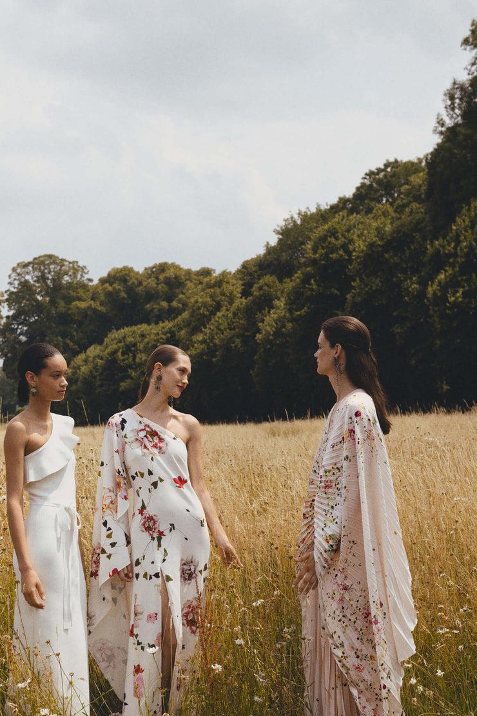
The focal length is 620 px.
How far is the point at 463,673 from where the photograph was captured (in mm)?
3553

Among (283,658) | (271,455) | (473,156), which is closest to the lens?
(283,658)

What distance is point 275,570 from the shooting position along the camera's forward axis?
14.9 ft

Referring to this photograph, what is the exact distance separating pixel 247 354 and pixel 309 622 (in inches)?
1185

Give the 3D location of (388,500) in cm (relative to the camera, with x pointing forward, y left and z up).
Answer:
(284, -69, -65)

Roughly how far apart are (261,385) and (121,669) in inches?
1068

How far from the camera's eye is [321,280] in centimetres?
2646

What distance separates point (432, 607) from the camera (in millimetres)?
4052

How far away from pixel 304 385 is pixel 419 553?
2329cm

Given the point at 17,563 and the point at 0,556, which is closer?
the point at 17,563

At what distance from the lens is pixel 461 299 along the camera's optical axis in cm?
1966

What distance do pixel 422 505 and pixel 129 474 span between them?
313 centimetres

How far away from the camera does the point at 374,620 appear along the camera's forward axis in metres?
2.66

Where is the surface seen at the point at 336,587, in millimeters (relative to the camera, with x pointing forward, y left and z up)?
(2795, -449, -1046)

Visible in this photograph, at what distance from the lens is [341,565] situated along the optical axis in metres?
2.80

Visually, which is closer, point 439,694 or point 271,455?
point 439,694

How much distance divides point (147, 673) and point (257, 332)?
30.0 metres

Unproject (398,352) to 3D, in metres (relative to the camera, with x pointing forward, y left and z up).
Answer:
(23.86, -6.03, 0.17)

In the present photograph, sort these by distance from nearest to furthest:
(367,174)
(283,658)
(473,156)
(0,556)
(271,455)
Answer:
(283,658) < (0,556) < (271,455) < (473,156) < (367,174)

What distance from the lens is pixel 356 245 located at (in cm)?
2524

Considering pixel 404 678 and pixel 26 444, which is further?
pixel 404 678

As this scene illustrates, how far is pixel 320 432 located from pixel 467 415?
3.17 m

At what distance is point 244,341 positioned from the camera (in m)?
33.3
